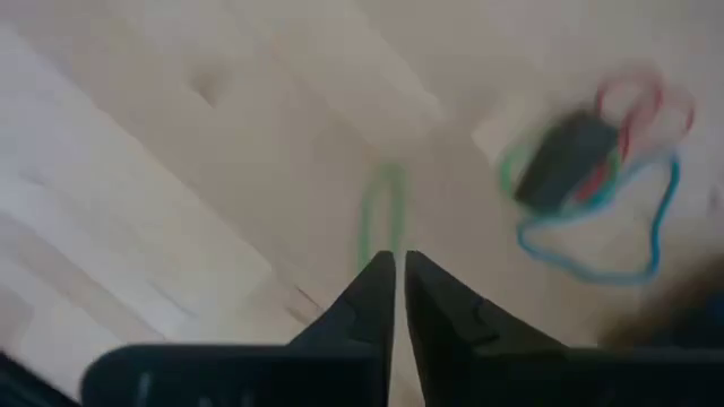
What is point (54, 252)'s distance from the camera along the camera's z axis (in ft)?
0.77

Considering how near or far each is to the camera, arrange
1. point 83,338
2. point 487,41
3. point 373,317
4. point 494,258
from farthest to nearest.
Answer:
point 83,338 → point 494,258 → point 487,41 → point 373,317

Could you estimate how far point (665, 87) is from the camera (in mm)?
200

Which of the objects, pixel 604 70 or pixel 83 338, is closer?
pixel 604 70

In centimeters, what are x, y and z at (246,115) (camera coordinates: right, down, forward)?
(-6.4, -4.9, 20.7)

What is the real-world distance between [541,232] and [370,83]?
13.7 cm

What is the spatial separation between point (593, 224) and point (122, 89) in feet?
0.94

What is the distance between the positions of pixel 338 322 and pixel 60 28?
0.23 metres

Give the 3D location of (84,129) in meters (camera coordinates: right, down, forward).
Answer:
(-0.159, -0.042, 0.210)

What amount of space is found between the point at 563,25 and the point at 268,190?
0.18 m

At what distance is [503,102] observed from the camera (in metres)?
0.20

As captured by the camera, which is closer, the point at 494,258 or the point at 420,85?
the point at 420,85

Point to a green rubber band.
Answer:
[380, 209]

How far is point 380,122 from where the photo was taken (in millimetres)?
208

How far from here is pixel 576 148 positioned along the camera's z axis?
210mm

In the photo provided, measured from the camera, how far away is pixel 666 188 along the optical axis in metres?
0.22

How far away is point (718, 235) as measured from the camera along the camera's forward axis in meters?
0.22

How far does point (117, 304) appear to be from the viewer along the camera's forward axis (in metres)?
0.24
